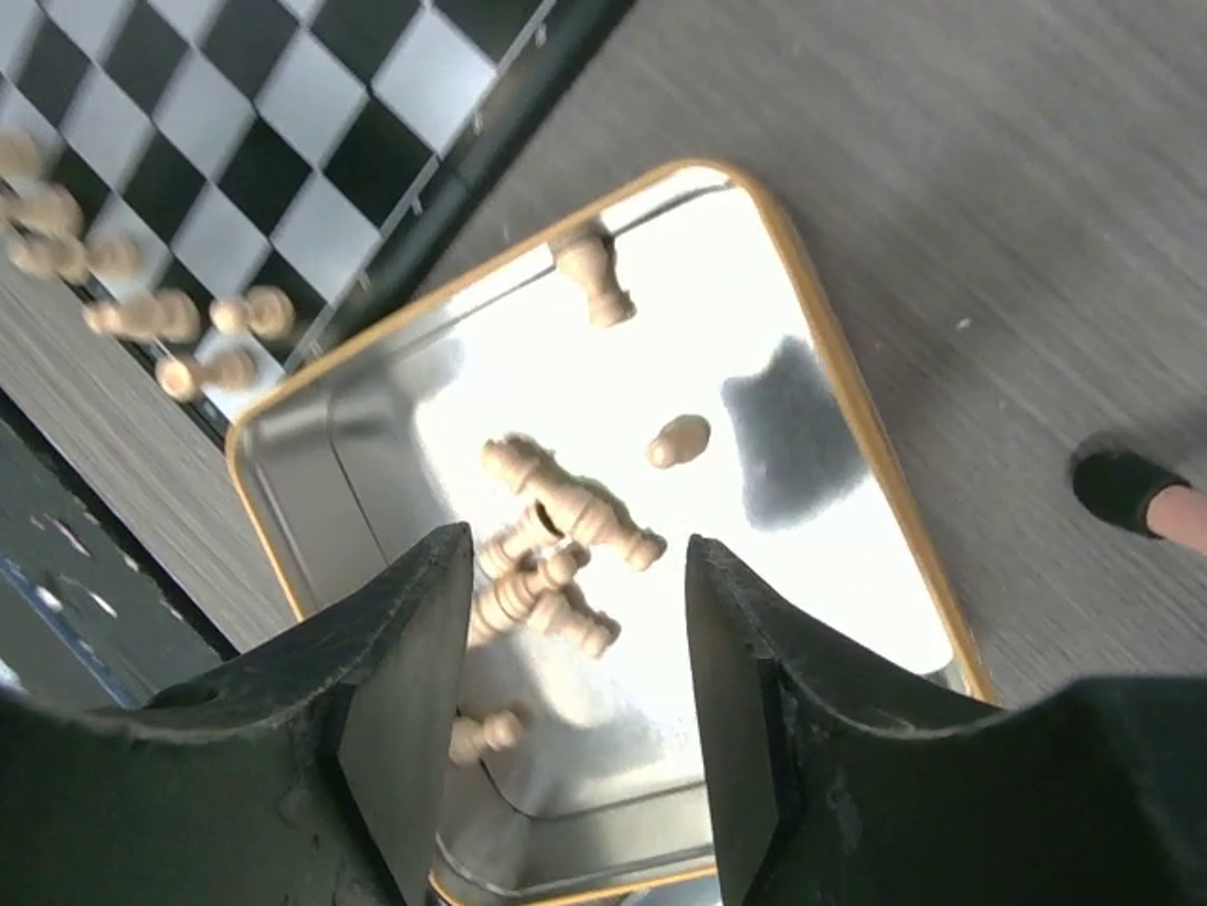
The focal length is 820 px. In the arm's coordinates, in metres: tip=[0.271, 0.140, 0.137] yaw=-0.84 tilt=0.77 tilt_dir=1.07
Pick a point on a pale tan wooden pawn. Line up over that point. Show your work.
Pale tan wooden pawn: at (681, 438)
Where the gripper would land: (693, 450)
Gap right in the image ≈ -0.004 m
Gap up in the image ≈ 0.004 m
Image right, in the arm's axes = (cos(yaw), sin(yaw)) = (cos(-0.84), sin(-0.84)) = (0.667, -0.745)
Image up, in the arm's axes = (-sin(yaw), cos(yaw)) = (0.745, 0.667)
Move = gap right × image right + gap up × image up = -0.004 × (0.667, -0.745) + 0.004 × (0.745, 0.667) = (0.000, 0.006) m
New position = tip + move = (0.271, 0.140) + (0.000, 0.006) = (0.271, 0.146) m
Distance to move = √(0.000² + 0.006²) = 0.006 m
Already lined up (within 0.02 m)? 0.006 < 0.02, so yes
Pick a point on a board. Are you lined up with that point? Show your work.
Board: at (276, 136)
Where the gripper would land: (693, 450)
Gap right in the image ≈ -0.144 m
Gap up in the image ≈ 0.102 m
Image right, in the arm's axes = (cos(yaw), sin(yaw)) = (cos(-0.84), sin(-0.84)) = (0.667, -0.745)
Image up, in the arm's axes = (-sin(yaw), cos(yaw)) = (0.745, 0.667)
Move = gap right × image right + gap up × image up = -0.144 × (0.667, -0.745) + 0.102 × (0.745, 0.667) = (-0.020, 0.175) m
New position = tip + move = (0.271, 0.140) + (-0.020, 0.175) = (0.251, 0.315) m
Distance to move = √((-0.020)² + 0.175²) = 0.176 m
Lined up (within 0.02 m)? 0.176 ≥ 0.02, so no
